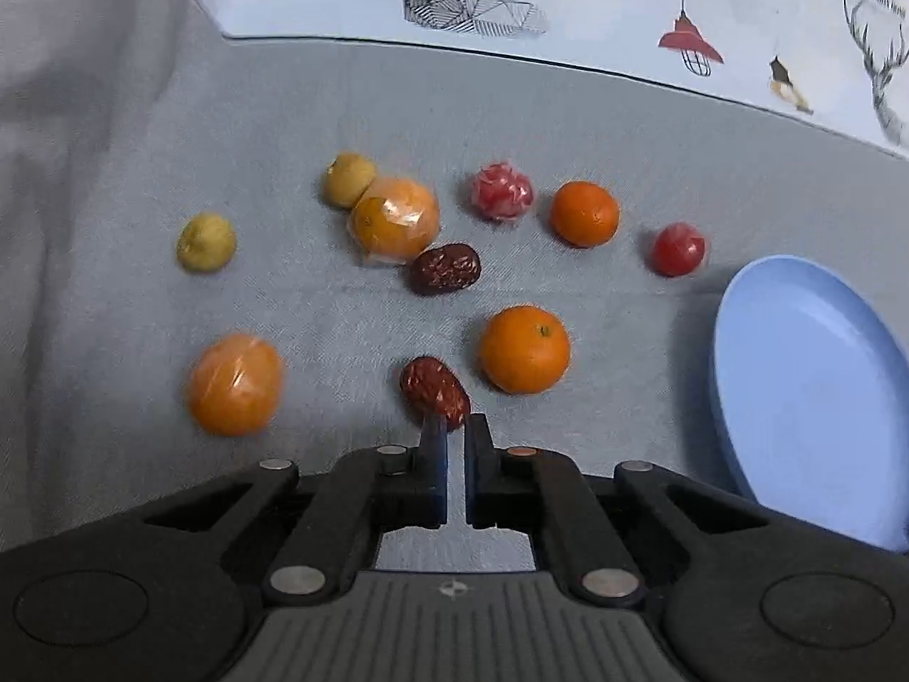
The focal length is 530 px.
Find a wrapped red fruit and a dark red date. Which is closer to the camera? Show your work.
Wrapped red fruit: pixel (502, 191), depth ≈ 26.6 cm
Dark red date: pixel (434, 388), depth ≈ 20.8 cm
Compare the depths: 20.8 < 26.6
Closer: dark red date
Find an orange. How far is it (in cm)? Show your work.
Location: (525, 349)
Edge pixels: (477, 349), (571, 349)
Size in pixels = 571 − 477 = 94 px
True size ≈ 4.1 cm
Distance from the camera = focal length × true size / size in pixels = 530 × 4.1 / 94 = 23.1 cm
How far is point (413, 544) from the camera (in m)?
0.186
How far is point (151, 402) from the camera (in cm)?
18.9
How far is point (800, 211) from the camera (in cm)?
36.5
